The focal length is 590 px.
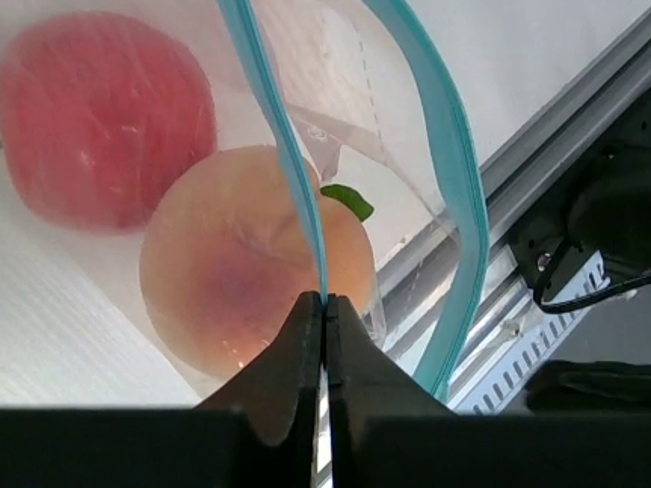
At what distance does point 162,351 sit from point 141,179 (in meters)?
0.110

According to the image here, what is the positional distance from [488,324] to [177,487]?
0.401 meters

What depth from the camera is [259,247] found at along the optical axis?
171 mm

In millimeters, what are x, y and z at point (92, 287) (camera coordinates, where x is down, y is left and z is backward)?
(20, 106, -271)

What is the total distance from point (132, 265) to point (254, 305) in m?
0.126

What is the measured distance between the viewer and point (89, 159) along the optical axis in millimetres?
204

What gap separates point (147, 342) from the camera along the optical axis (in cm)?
29.0

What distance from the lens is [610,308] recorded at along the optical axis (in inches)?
19.04

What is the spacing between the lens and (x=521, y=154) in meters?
0.397

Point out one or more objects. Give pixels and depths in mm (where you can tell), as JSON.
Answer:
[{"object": "red round fruit", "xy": [104, 120], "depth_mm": 202}, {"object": "teal zipper", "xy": [316, 240]}]

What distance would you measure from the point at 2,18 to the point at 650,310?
1.716 ft

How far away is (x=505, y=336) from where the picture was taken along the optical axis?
1.383 ft

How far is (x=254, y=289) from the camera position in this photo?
6.75 inches

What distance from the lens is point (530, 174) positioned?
0.404 m

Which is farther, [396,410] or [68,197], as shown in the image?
[68,197]

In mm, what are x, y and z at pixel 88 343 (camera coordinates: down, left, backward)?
(46, 110, -275)

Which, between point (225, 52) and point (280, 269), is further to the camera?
point (225, 52)

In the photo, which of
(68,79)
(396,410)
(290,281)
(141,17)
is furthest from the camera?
(141,17)
